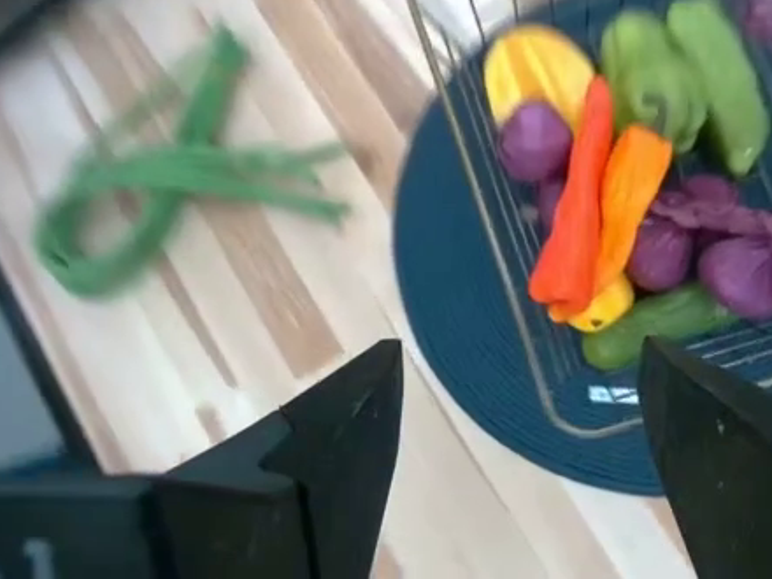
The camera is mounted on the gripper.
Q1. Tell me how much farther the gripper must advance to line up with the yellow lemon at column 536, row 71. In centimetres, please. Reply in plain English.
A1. Measured along the approach axis, the fingertips are short of the yellow lemon at column 536, row 71 by 29.9cm.

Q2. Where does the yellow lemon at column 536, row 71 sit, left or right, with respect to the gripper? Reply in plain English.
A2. With the gripper as reference, the yellow lemon at column 536, row 71 sits to the right.

